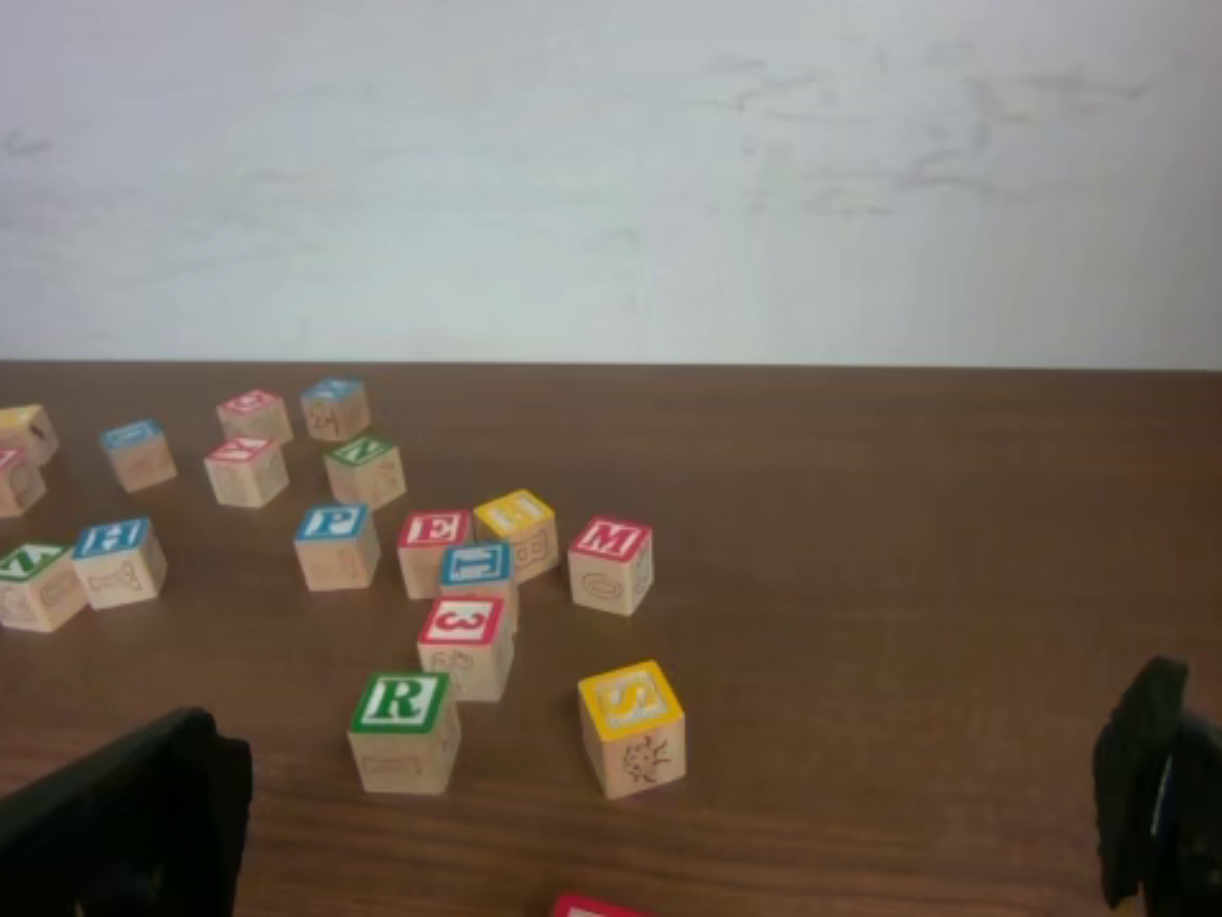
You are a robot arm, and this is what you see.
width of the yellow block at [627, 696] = 3.0 centimetres.
